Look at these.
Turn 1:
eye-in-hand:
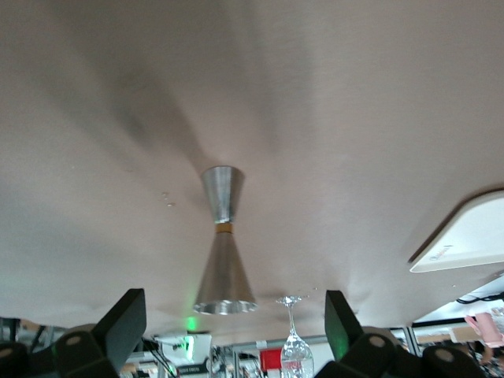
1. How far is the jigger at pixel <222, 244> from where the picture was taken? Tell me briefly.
The depth of the jigger at pixel <222, 244> is 24.7 cm.
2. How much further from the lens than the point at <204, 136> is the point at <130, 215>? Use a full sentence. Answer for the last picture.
The point at <130, 215> is more remote from the camera than the point at <204, 136> by 9.9 cm.
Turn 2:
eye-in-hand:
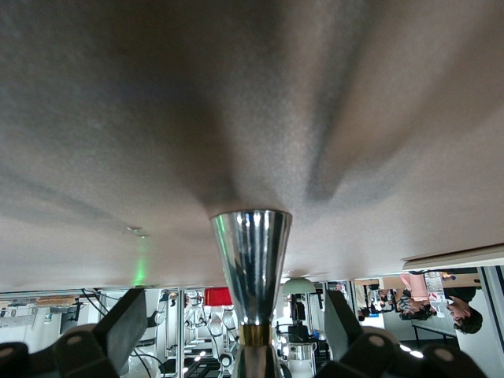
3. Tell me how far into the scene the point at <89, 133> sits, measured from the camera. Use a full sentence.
The point at <89, 133> appears at a camera distance of 6.6 cm.
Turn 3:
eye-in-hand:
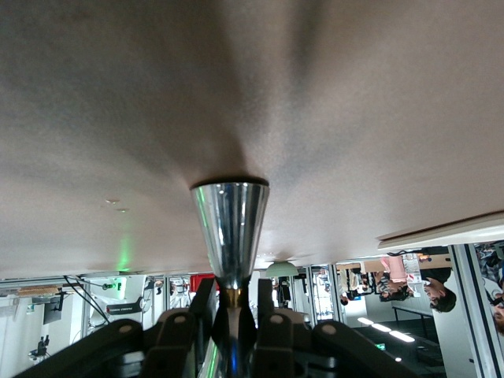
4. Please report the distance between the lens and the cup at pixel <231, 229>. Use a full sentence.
Relative to the camera, the cup at pixel <231, 229> sits at a depth of 14.2 cm.
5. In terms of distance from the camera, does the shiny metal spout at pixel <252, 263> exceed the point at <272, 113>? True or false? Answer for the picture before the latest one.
true
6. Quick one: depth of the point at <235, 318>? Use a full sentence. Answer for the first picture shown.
Measured from the camera, the point at <235, 318> is 100.1 cm away.
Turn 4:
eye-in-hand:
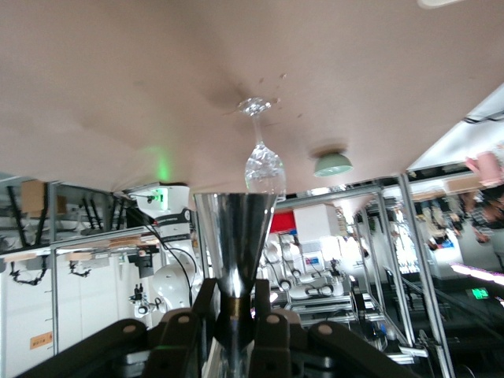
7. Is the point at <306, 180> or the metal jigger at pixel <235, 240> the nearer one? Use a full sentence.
Between the point at <306, 180> and the metal jigger at pixel <235, 240>, the one more in the foreground is the metal jigger at pixel <235, 240>.
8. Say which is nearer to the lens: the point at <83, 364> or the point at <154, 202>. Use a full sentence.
Of the point at <83, 364> and the point at <154, 202>, the one in front from the camera's view is the point at <83, 364>.
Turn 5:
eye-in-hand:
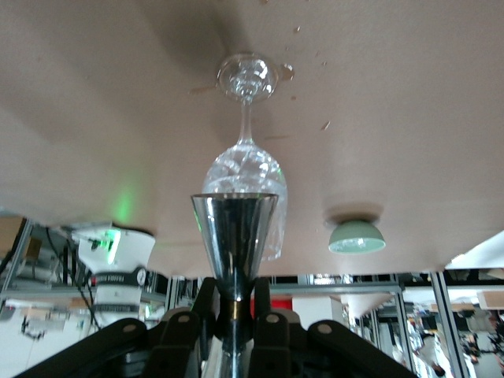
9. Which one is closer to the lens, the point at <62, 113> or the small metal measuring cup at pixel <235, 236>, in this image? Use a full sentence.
Of the point at <62, 113> and the small metal measuring cup at pixel <235, 236>, the shallower in depth is the small metal measuring cup at pixel <235, 236>.
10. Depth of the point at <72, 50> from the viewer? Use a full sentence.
The point at <72, 50> appears at a camera distance of 30.6 cm.
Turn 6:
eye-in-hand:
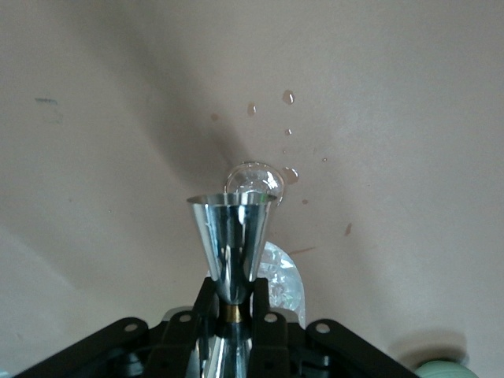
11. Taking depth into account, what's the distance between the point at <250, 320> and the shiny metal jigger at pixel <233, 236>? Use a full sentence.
The straight-line distance between the point at <250, 320> and the shiny metal jigger at pixel <233, 236> is 4.4 cm.
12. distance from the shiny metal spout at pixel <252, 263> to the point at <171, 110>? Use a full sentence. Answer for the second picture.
distance from the shiny metal spout at pixel <252, 263> to the point at <171, 110> is roughly 9.2 cm
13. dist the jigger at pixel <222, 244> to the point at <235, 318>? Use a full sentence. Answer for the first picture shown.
The segment joining the jigger at pixel <222, 244> and the point at <235, 318> has a length of 84.1 cm.
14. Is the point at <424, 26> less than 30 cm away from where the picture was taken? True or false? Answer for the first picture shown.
true
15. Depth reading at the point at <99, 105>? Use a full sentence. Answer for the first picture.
Measured from the camera, the point at <99, 105> is 19.5 cm away.
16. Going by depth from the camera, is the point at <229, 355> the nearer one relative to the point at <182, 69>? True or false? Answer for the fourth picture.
true
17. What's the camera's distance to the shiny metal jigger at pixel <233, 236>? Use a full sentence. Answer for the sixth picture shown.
Seen from the camera, the shiny metal jigger at pixel <233, 236> lies at a depth of 13.9 cm.
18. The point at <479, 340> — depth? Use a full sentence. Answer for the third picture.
The point at <479, 340> appears at a camera distance of 77.4 cm.
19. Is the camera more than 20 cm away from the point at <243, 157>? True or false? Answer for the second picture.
false
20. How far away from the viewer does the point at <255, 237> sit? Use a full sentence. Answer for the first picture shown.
The camera is separated from the point at <255, 237> by 40.9 cm.
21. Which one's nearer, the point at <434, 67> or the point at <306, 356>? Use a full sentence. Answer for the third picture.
Comparing the point at <434, 67> and the point at <306, 356>, the smaller distance from the camera belongs to the point at <434, 67>.
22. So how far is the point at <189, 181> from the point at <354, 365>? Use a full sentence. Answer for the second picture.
Going straight from the point at <189, 181> to the point at <354, 365> covers 7.3 cm.
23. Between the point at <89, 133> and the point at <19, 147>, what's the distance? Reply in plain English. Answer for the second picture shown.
Straight-line distance, the point at <89, 133> to the point at <19, 147>: 1.9 cm.
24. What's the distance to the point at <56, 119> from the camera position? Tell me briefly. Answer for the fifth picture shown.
The point at <56, 119> is at a depth of 40.4 cm.
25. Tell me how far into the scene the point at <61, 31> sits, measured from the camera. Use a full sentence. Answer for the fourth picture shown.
The distance from the camera to the point at <61, 31> is 35.1 cm.
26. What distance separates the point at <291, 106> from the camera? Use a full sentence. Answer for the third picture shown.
Seen from the camera, the point at <291, 106> lies at a depth of 8.6 cm.
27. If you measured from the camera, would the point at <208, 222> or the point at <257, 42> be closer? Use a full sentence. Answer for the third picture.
Comparing the point at <208, 222> and the point at <257, 42>, the smaller distance from the camera belongs to the point at <257, 42>.
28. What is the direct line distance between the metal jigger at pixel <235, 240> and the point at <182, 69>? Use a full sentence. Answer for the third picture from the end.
In the real scene, the metal jigger at pixel <235, 240> and the point at <182, 69> are separated by 38.6 cm, point to point.
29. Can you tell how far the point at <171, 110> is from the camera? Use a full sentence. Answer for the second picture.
By my estimate, the point at <171, 110> is 6.0 cm from the camera.
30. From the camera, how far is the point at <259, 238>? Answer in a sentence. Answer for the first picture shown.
The distance between the camera and the point at <259, 238> comes out to 41.2 cm.
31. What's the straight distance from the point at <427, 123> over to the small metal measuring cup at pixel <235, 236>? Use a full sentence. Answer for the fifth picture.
The point at <427, 123> and the small metal measuring cup at pixel <235, 236> sit about 37.2 cm from each other.
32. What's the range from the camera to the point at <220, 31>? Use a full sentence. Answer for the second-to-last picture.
The distance from the camera to the point at <220, 31> is 28.5 cm.
